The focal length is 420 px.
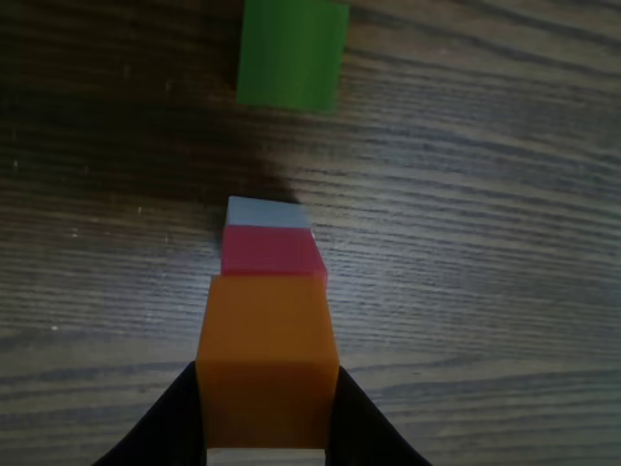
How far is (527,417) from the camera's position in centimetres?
21.5

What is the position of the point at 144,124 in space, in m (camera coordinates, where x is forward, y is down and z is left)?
(0.131, -0.035, 0.054)

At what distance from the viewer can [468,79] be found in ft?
0.476

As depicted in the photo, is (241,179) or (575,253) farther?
(575,253)

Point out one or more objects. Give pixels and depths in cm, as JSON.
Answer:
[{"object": "light blue cube", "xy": [268, 211], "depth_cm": 14.0}, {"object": "red cube", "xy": [272, 253], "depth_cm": 11.2}, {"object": "orange cube", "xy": [268, 350], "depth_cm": 8.1}, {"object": "green cube", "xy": [293, 52], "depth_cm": 10.5}]

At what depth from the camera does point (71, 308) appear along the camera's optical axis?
0.496 ft

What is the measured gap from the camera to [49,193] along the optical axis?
5.25 inches

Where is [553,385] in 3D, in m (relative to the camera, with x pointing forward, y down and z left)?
(0.209, 0.071, -0.112)

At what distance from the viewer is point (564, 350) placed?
0.660 feet

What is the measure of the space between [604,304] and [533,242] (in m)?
0.050

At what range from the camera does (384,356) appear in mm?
185

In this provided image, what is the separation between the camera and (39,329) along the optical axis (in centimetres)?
15.2

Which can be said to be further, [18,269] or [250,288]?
[18,269]

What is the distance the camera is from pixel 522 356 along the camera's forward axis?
0.198m

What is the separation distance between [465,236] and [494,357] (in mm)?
65

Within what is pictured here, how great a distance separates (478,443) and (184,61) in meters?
0.218

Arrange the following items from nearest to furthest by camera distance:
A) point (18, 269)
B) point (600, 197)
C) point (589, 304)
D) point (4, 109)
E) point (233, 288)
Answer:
point (233, 288), point (4, 109), point (18, 269), point (600, 197), point (589, 304)

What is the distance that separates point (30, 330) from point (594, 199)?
0.223 meters
